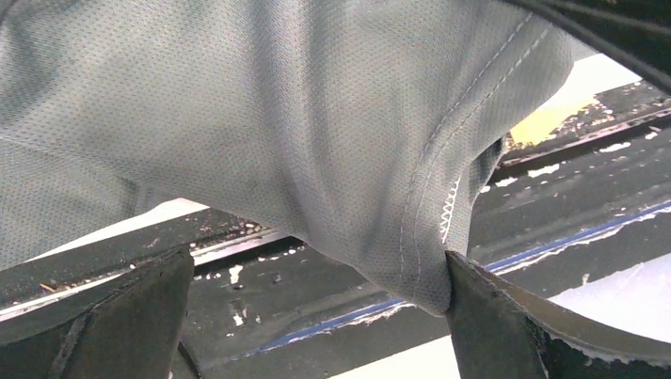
sensor-to-surface at column 376, row 57 distance (centimeters): 13.2
the surface at column 127, row 153 camera distance (centimeters): 12.6
the surface at column 600, row 292 depth (from camera) (centimeters): 29.1
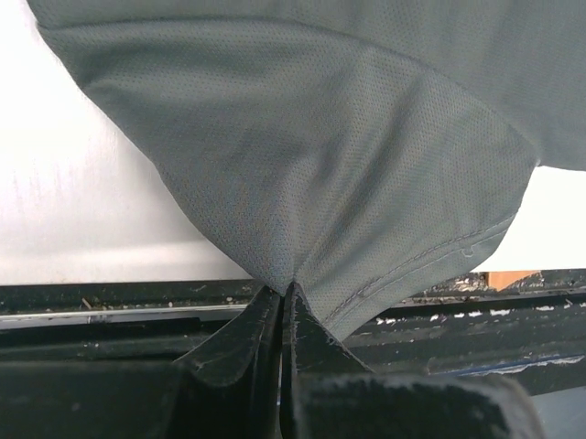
sensor-to-surface at column 481, row 262 distance (centimeters): 20.3
the surface at column 511, row 130 camera distance (centimeters): 17.7
the surface at column 61, row 276 depth (from camera) (centimeters): 15.3
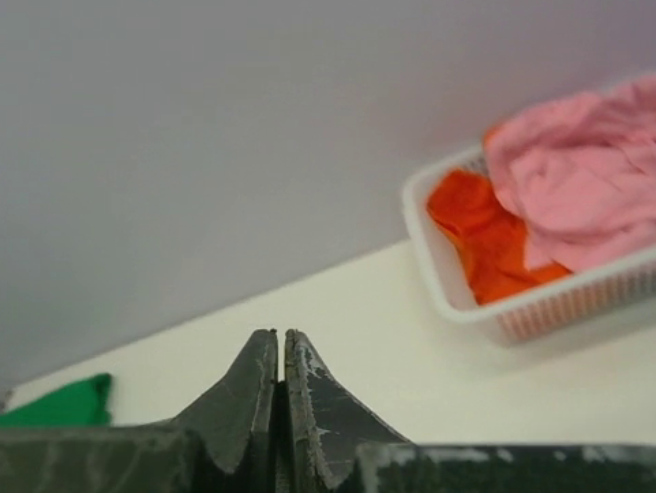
sensor-to-surface at column 270, row 302 distance (centimeters): 86.3
the surface at column 435, row 228 camera distance (centimeters): 71.9
the surface at column 388, row 130 depth (from camera) (centimeters): 74.0
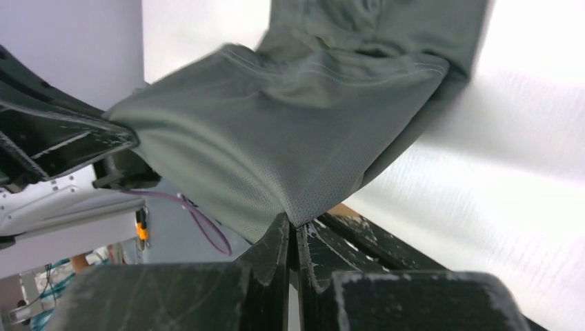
sensor-to-surface at column 255, row 165 distance (centimeters): 15.4
the surface at column 377, row 16 camera distance (centimeters): 24.0
the surface at column 203, row 73 depth (from camera) (centimeters): 26.9
